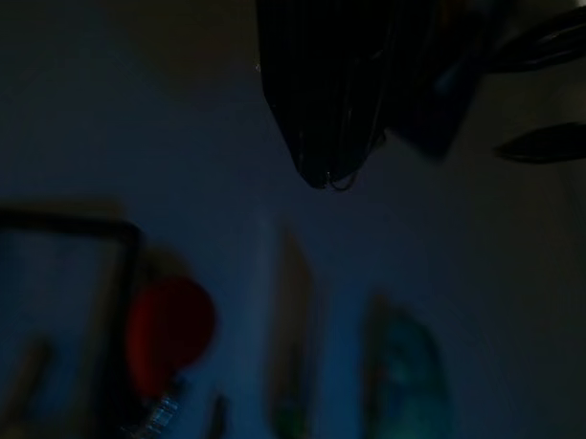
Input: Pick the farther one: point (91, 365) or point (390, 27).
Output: Point (91, 365)
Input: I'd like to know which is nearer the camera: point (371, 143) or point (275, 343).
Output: Point (371, 143)
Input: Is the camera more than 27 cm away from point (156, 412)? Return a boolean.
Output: False
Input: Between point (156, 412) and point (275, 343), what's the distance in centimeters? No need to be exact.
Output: About 7 cm
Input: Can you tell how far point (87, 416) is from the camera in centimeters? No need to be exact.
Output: About 14 cm
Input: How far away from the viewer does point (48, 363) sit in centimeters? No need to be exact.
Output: About 14 cm
